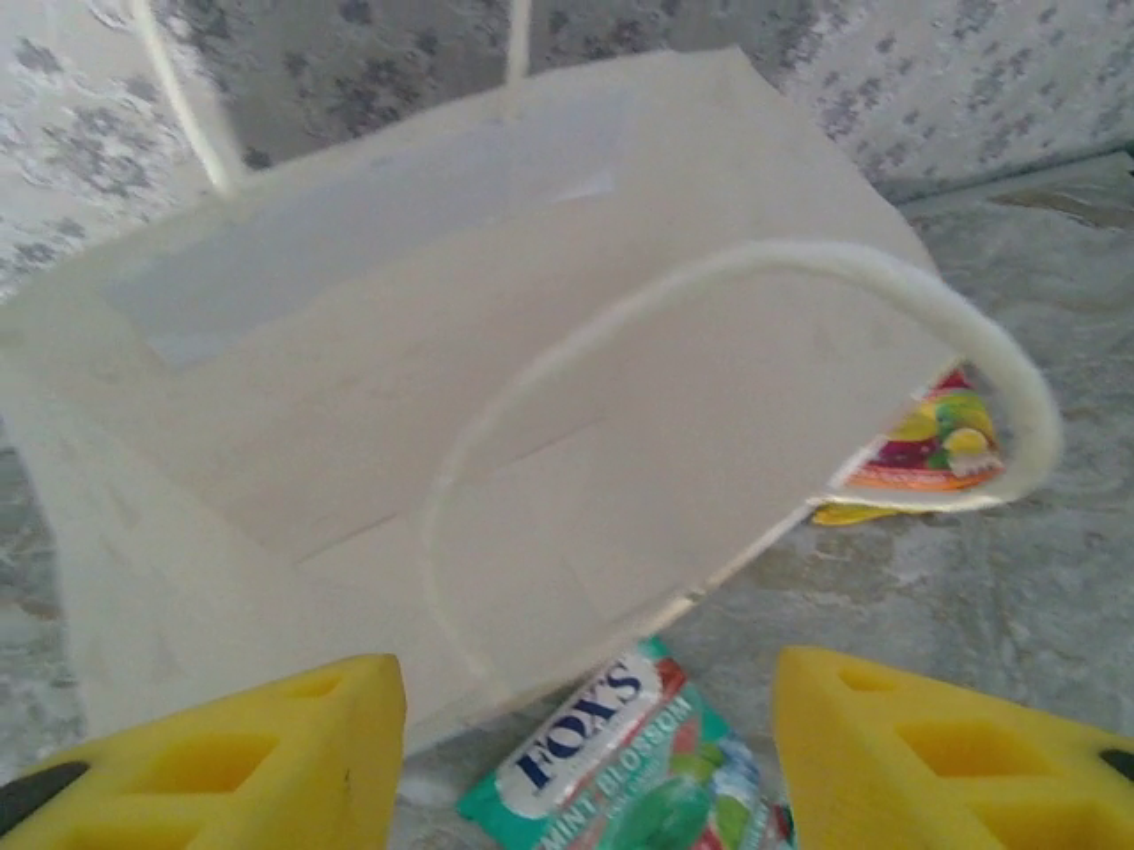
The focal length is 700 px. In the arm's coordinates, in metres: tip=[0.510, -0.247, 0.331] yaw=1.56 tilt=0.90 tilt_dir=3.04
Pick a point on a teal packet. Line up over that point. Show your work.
Teal packet: at (621, 762)
Where the gripper would land: (527, 739)
Offset right in the image ~ 0.046 m
Offset up in the image ~ -0.011 m
Image right, in the arm's axes = (cos(yaw), sin(yaw)) = (cos(1.56), sin(1.56)) = (0.011, 1.000)
Image up, in the arm's axes = (-sin(yaw), cos(yaw)) = (-1.000, 0.011)
Move = offset right * image right + offset up * image up = 0.046 * (0.011, 1.000) + (-0.011) * (-1.000, 0.011) = (0.012, 0.046) m
Target = tip + move = (0.510, -0.247) + (0.012, 0.046) = (0.522, -0.201) m
Length of the move = sqrt(0.012**2 + 0.046**2) = 0.048 m
Lined up to begin with (within 0.02 m)? 0.048 >= 0.02, so no
